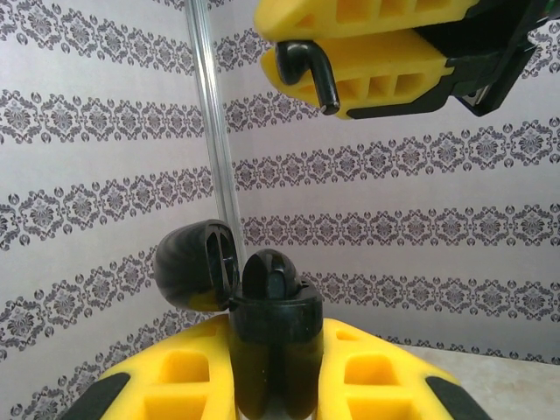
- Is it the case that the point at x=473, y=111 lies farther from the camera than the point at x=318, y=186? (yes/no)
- No
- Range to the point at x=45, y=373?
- About 18.6 inches
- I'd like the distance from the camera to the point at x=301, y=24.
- About 4.1 inches
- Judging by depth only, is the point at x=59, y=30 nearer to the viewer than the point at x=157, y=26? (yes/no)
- Yes
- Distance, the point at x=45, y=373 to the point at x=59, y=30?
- About 19.6 inches
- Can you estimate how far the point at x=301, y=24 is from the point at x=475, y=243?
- About 24.3 inches
